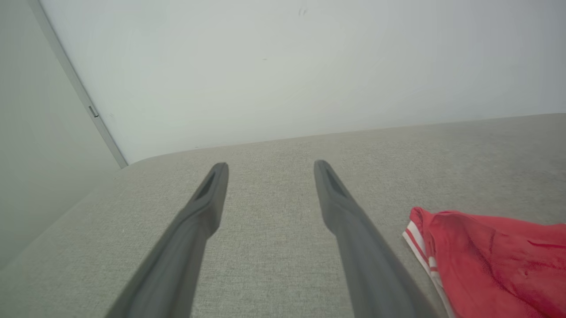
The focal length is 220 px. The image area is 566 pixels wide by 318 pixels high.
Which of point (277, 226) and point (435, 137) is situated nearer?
point (277, 226)

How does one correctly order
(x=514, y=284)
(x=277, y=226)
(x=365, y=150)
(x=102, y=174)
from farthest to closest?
(x=102, y=174), (x=365, y=150), (x=277, y=226), (x=514, y=284)

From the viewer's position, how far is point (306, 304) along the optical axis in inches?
7.17

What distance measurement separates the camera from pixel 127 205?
0.344m

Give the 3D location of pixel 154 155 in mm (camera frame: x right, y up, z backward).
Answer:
(-451, -12, -746)

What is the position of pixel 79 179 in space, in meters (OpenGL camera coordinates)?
(-0.602, -0.081, -0.612)

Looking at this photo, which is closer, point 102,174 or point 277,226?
point 277,226

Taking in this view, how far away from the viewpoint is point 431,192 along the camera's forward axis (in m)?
0.264

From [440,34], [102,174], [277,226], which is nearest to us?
[277,226]

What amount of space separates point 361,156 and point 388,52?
34.0cm

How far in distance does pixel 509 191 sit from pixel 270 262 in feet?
0.961

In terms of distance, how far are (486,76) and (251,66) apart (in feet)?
2.039

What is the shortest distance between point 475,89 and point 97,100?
1.107m

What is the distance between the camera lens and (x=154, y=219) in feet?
0.983

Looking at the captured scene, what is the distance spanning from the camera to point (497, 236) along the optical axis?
156 millimetres

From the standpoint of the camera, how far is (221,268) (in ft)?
0.722

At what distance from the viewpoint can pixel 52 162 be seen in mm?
544

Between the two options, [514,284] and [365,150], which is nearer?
[514,284]

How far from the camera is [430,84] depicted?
567 millimetres

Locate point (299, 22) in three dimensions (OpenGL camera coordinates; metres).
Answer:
(0.040, 0.316, -0.520)

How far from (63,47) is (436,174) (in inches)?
37.33

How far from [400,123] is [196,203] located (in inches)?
26.25

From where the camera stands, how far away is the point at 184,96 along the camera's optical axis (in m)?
0.632
